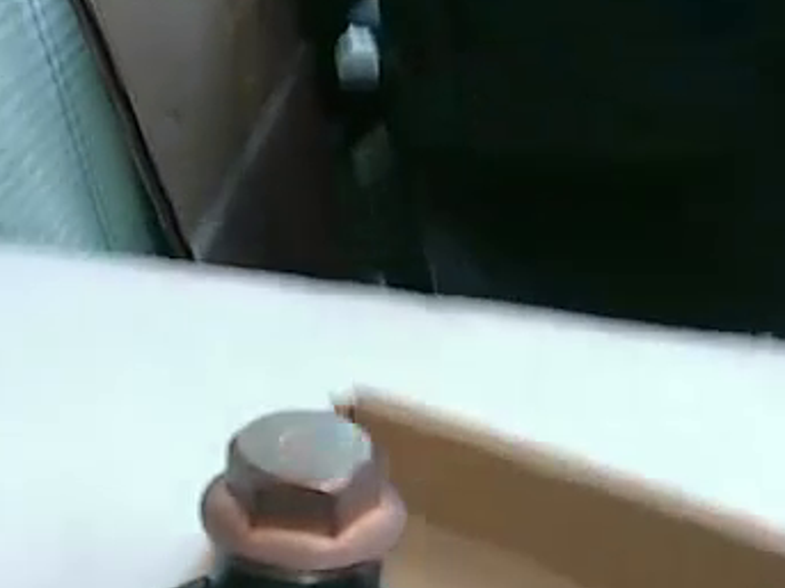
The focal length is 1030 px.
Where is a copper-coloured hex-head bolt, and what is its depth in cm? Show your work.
Location: (303, 499)
Endpoints: (204, 496), (391, 488)
Size in pixels = √((391 − 204)² + (496 − 488)²) = 187 px
True size ≈ 2.2 cm
Distance = focal length × true size ÷ size in pixels = 1030 × 2.2 ÷ 187 = 12.1 cm
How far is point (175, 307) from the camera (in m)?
0.40
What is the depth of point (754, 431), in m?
0.32
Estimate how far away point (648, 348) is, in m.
0.35
